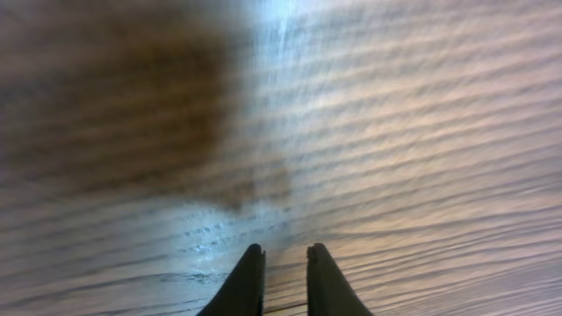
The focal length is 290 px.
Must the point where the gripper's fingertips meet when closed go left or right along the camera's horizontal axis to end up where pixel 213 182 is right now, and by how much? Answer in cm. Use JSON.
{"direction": "left", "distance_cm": 2.3}

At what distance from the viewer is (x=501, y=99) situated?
0.119 meters

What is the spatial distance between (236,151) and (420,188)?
0.271 ft

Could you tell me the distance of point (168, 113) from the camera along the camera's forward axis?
8.8cm

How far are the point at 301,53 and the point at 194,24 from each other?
3.3 centimetres

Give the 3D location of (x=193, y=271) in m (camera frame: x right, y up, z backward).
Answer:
(-0.035, -0.044, -0.111)

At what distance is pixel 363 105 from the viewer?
104 mm

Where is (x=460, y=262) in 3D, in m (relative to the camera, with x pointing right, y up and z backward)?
(0.096, -0.056, -0.152)

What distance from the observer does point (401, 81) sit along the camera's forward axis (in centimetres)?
10.4

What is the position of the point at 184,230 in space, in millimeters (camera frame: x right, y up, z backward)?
(-35, -26, -104)

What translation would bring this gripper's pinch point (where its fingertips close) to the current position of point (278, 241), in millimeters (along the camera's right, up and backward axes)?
(0, 0, -21)

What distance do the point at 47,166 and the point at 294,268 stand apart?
0.096 m

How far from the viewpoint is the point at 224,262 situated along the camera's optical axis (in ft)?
0.372

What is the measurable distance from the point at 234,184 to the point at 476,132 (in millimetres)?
104

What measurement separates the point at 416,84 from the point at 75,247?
0.134m

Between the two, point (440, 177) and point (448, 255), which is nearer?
point (440, 177)

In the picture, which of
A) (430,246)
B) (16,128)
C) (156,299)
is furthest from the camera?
(430,246)

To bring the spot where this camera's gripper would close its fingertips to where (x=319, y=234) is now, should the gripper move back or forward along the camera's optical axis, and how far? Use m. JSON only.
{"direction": "forward", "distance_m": 0.025}

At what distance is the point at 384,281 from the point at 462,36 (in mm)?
114

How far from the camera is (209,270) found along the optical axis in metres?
0.113

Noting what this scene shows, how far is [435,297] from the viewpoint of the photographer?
15.7 centimetres

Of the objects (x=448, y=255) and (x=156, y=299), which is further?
(x=448, y=255)

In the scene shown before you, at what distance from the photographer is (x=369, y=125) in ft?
0.352

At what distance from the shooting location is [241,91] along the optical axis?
0.300 ft

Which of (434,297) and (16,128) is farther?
(434,297)

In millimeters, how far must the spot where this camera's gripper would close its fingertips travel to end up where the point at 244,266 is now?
22

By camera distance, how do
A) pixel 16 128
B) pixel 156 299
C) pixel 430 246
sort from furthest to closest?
pixel 430 246
pixel 156 299
pixel 16 128
